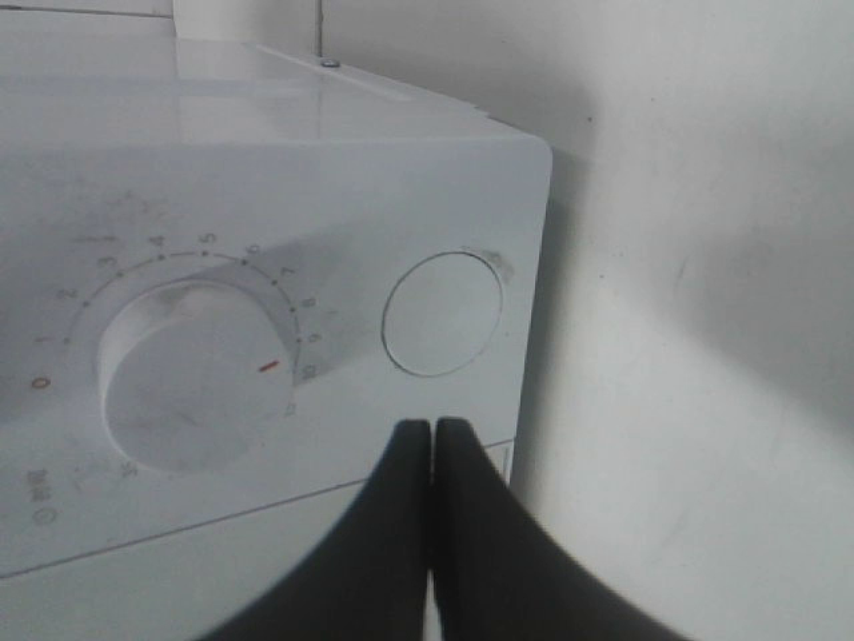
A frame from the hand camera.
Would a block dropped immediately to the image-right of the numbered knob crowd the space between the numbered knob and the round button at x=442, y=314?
yes
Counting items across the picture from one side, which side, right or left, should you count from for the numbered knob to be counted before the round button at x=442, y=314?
left
